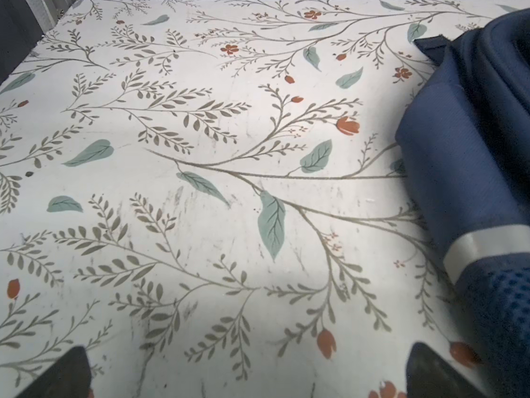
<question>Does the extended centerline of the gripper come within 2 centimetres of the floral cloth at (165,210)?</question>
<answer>no</answer>
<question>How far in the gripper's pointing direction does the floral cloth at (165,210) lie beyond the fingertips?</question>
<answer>9.7 centimetres ahead.</answer>
